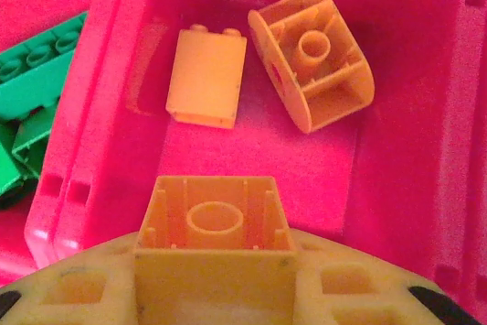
**Question:** What left/right and up/down correction puts the green bricks at (0, 110) dead ahead of the jaws?
[A] right 4 inches and up 0 inches
[B] left 4 inches and up 0 inches
**Answer:** [B]

**Question:** What is the distance that the fingertips are from the flat orange brick at (206, 77)?
[A] 6 inches
[B] 3 inches
[C] 2 inches
**Answer:** [B]

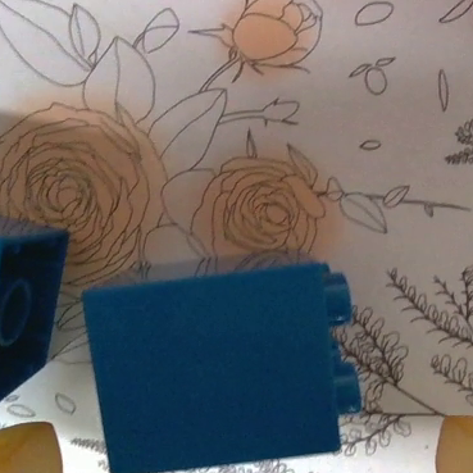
**Question:** What is the distance that the fingertips are from the blue brick at (208, 363)? Answer in inches. A rough figure will do.
**Answer:** 1 inch

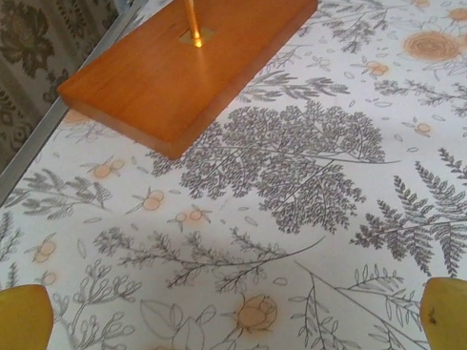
**Question:** What is the distance that the fingertips are from the orange-brown board at (244, 21)?
[A] 35 inches
[B] 11 inches
[C] 62 inches
[D] 19 inches
**Answer:** [B]

